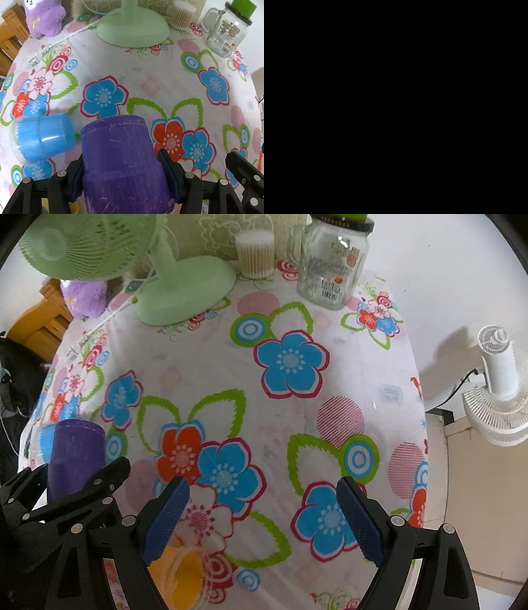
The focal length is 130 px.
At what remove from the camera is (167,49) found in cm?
24.0

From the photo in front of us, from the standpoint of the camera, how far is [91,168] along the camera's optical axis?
71 millimetres

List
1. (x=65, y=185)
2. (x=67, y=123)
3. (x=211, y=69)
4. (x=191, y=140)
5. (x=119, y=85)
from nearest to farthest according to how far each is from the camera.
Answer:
(x=65, y=185) → (x=67, y=123) → (x=191, y=140) → (x=119, y=85) → (x=211, y=69)

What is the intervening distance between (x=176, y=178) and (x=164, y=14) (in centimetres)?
39.2

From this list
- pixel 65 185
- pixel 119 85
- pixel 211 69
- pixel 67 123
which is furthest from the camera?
pixel 211 69

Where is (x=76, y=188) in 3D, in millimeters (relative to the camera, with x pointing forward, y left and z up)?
(63, 36, -52)

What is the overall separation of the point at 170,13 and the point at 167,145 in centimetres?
33.8

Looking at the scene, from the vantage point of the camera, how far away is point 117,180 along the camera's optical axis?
6.3 centimetres

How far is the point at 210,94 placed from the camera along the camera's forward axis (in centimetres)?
20.9

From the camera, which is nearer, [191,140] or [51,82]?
[191,140]

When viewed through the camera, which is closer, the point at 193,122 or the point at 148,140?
the point at 148,140

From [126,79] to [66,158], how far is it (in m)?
0.16

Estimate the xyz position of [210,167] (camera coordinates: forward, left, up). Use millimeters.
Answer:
(164, -134, -98)

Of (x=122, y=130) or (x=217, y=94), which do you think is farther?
(x=217, y=94)

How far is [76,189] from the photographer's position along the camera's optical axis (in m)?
0.06

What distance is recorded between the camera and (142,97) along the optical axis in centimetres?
20.1

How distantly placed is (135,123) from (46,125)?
0.11 metres

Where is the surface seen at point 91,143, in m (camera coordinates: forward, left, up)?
(0.079, 0.027, -0.024)

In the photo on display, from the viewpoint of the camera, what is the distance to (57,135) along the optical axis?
12.7cm

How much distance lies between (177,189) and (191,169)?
12.9 cm

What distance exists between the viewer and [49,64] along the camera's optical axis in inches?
8.87

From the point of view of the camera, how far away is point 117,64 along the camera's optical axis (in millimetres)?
223

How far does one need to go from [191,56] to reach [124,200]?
0.28m
